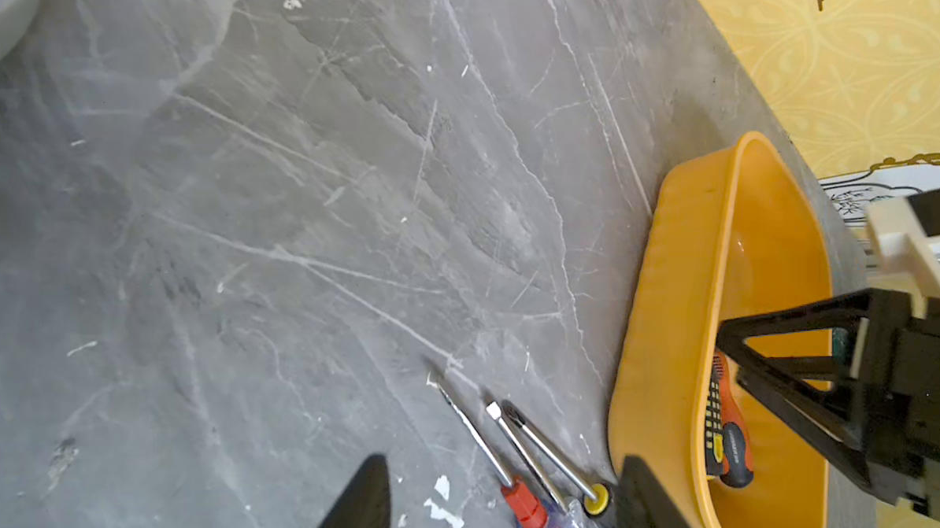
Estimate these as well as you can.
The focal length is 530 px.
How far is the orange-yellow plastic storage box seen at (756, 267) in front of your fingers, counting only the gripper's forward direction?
Still 30.6 cm.
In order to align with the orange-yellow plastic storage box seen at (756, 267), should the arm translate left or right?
Looks like right.
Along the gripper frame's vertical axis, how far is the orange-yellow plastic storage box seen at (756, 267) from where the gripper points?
The gripper should go 17.0 cm down.
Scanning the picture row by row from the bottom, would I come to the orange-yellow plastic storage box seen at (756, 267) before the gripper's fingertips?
No.
